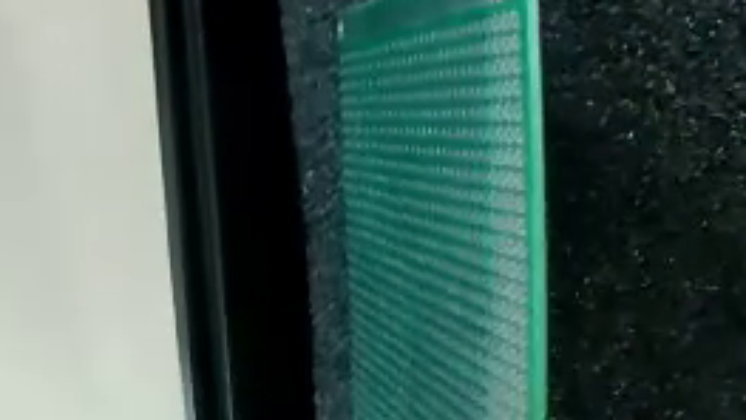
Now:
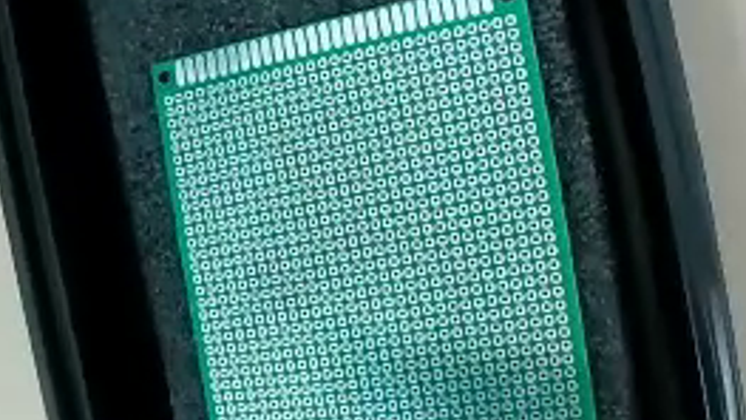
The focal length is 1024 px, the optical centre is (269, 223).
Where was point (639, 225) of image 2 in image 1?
out of view
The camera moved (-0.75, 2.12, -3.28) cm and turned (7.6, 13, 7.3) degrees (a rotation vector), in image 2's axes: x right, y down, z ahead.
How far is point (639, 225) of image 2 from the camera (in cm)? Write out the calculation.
In image 1: out of view, so can't triangulate
Estimated depth ≈ 17.7 cm
